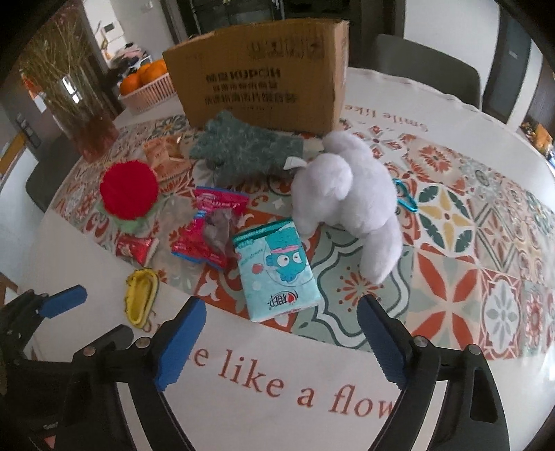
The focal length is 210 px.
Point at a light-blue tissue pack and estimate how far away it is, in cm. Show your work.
Location: (278, 281)
Edge pixels: (261, 225), (287, 313)
Apparent size = √((287 − 261)² + (313 − 225)²) = 92 px
Real size ≈ 7.0 cm
Distance from the camera = focal length × real size / apparent size = 210 × 7.0 / 92 = 16.0 cm
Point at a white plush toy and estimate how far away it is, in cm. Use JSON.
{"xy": [343, 187], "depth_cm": 14.2}
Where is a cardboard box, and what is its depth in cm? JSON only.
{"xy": [280, 74], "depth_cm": 18.3}
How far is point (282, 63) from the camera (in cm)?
16.9
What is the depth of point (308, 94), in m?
0.199
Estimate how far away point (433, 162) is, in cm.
21.9
